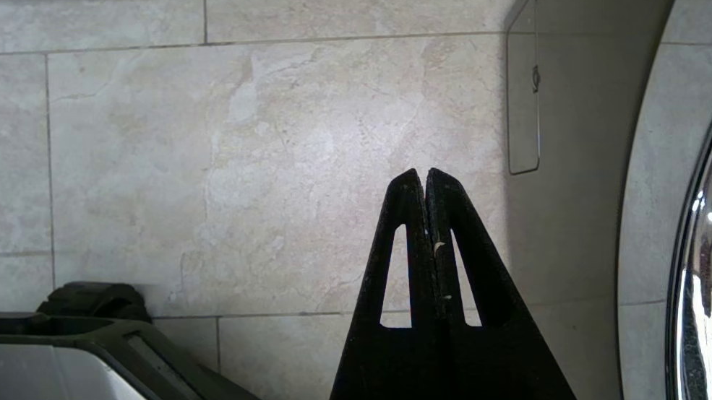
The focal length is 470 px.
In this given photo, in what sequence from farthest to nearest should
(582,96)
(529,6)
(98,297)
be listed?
(98,297)
(529,6)
(582,96)

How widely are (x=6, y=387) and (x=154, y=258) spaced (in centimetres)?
25.6

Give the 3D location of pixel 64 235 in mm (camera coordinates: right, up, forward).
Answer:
(-357, -43, 600)

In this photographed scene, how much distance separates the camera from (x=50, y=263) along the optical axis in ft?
1.97

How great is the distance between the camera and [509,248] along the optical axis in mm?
541

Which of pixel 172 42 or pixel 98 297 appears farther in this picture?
pixel 172 42

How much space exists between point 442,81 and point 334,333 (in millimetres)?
331

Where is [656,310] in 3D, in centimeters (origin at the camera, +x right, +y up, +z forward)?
(14.7, -5.4, 21.9)

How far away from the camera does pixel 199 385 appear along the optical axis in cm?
39.4

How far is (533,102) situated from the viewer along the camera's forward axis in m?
0.42

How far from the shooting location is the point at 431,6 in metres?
0.56

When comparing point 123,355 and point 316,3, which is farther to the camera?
point 316,3

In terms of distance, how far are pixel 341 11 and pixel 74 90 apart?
342mm

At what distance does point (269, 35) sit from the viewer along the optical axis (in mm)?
577

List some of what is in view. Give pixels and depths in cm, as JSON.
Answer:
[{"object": "tiled floor", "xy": [246, 156], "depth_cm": 58.1}]

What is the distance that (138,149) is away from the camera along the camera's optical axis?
0.59 metres

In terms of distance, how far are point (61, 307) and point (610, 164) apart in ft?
1.65

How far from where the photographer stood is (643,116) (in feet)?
0.75
